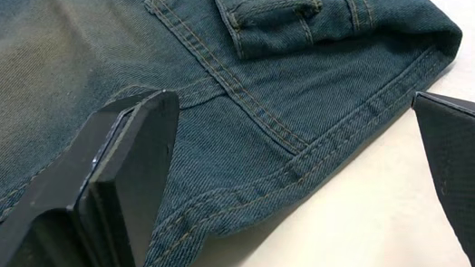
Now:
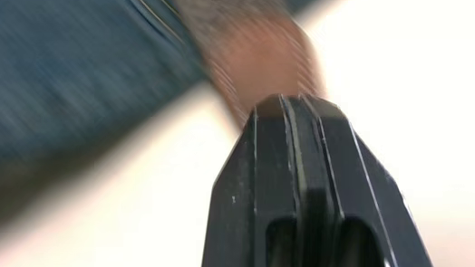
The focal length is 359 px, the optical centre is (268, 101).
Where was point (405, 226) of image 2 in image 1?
on the gripper
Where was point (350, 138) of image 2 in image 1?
on the gripper
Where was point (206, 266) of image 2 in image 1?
on the gripper
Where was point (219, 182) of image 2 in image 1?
on the gripper
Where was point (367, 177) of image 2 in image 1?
on the gripper
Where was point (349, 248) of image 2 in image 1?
on the gripper
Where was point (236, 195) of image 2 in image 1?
on the gripper
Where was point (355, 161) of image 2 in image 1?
on the gripper
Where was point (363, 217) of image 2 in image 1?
on the gripper
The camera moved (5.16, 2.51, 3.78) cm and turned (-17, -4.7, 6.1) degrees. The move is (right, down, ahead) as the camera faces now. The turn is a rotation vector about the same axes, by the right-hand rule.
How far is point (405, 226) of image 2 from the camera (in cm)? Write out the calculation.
Same point in image 1: it moves with the camera, so can't triangulate
Depth by eye ≈ 5.7 cm
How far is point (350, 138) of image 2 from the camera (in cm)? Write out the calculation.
Same point in image 1: it moves with the camera, so can't triangulate
Depth by eye ≈ 6.9 cm
